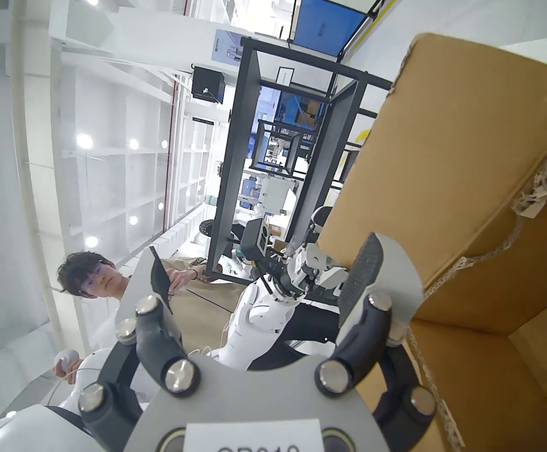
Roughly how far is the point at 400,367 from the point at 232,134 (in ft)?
2.31

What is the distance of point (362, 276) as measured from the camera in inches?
3.40

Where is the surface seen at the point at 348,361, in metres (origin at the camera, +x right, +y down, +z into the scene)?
(0.025, 0.040, 0.061)

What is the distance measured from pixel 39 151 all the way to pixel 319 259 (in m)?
4.61

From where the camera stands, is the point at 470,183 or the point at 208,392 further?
the point at 470,183

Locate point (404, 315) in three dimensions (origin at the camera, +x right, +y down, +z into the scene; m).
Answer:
(0.051, 0.033, 0.074)

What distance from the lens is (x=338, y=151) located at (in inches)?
24.43

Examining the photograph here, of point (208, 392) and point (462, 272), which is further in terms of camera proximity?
point (462, 272)

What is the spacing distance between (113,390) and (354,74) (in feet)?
2.46

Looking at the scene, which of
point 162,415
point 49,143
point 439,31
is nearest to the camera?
point 162,415

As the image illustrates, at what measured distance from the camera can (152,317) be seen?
0.242ft

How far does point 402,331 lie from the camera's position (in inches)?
2.88

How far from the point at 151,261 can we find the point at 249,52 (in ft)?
2.24

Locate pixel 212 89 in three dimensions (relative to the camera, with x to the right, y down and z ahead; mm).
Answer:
(-828, -2122, 3116)

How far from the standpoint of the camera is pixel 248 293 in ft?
1.46

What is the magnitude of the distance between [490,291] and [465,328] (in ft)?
0.22

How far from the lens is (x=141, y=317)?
0.245 feet

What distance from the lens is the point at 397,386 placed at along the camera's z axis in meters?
0.07

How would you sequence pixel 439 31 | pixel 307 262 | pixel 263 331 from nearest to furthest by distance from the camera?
1. pixel 307 262
2. pixel 263 331
3. pixel 439 31

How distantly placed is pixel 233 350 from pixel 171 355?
0.48 m

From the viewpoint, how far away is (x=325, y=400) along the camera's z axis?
57 millimetres

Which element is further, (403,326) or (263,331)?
(263,331)

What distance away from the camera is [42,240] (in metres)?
3.28
